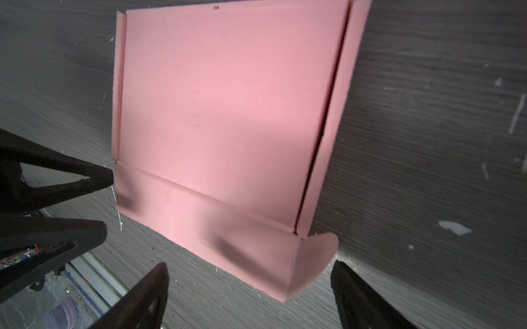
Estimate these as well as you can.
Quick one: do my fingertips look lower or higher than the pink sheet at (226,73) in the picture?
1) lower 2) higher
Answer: 1) lower
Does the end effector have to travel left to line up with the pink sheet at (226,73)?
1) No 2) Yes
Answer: 2) Yes
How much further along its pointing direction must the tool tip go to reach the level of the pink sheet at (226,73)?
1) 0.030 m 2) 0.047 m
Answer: 2) 0.047 m
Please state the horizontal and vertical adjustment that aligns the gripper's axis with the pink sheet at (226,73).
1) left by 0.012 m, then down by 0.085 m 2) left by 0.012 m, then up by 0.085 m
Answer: 2) left by 0.012 m, then up by 0.085 m
